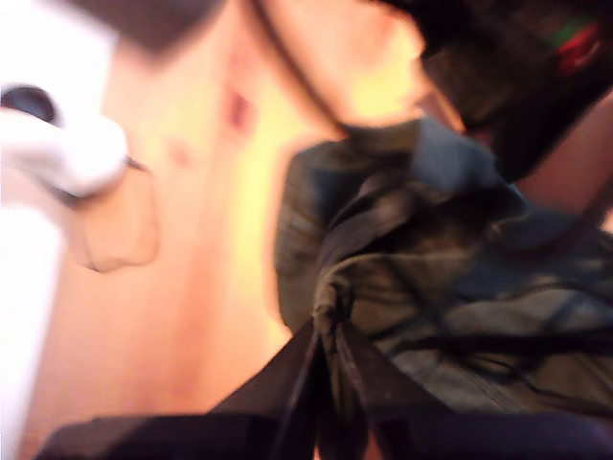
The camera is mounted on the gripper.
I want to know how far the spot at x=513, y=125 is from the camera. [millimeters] Roughly 141 millimeters from the viewpoint.
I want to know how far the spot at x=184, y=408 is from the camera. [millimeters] Roughly 337 millimeters from the viewpoint.
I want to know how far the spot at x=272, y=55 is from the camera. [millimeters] Roughly 366 millimeters from the viewpoint.
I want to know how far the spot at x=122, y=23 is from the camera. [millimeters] Roughly 494 millimeters from the viewpoint.
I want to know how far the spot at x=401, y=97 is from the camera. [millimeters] Roughly 297 millimeters from the viewpoint.
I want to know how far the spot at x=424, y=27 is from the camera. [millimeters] Roughly 150 millimeters from the viewpoint.
